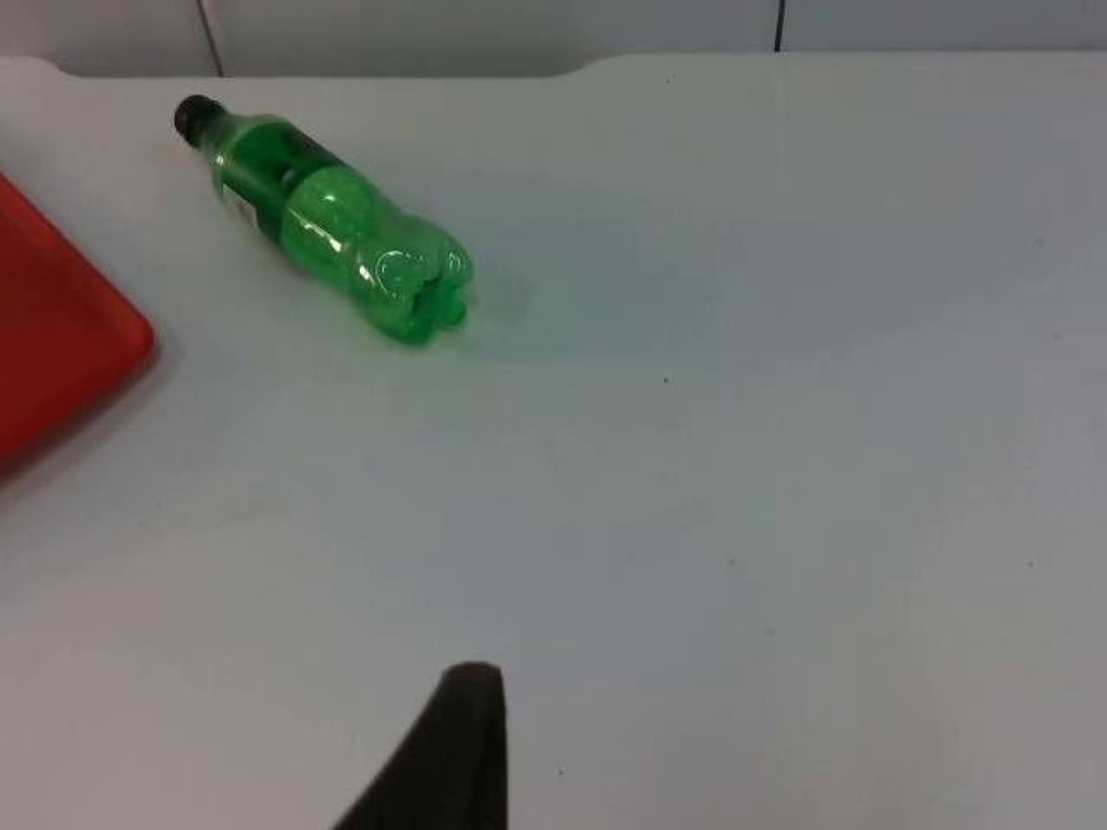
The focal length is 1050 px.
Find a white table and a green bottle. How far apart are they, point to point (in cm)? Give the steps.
White table: at (779, 431), depth ≈ 50.8 cm
Green bottle: at (327, 220), depth ≈ 54.4 cm
Difference in the image plane ≈ 25.0 cm
Depth difference = 54.4 − 50.8 = 3.6 cm
Total distance = √(difference in the image plane² + depth difference²) = √(25.0² + 3.6²) = 25.3 cm
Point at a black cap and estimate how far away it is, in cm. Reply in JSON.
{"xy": [194, 116], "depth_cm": 63.5}
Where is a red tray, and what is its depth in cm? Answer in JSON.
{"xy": [54, 339], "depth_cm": 56.8}
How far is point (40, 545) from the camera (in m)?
0.486
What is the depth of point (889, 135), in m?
0.655
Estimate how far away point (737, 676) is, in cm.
42.5
